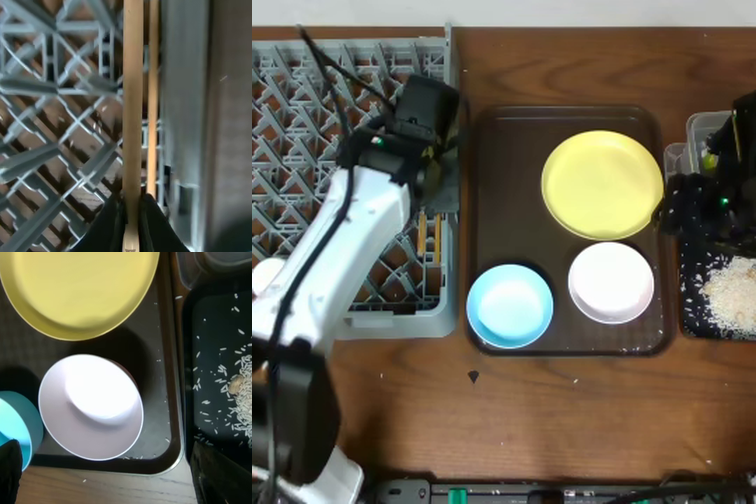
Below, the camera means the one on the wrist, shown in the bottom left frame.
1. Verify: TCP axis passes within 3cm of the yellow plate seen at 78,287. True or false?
False.
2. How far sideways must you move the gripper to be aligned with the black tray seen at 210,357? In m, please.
Roughly 0.109m right.
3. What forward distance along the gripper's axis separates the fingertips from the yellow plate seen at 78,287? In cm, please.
I'd say 20.4cm.
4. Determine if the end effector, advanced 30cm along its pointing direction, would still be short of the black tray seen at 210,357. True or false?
False.
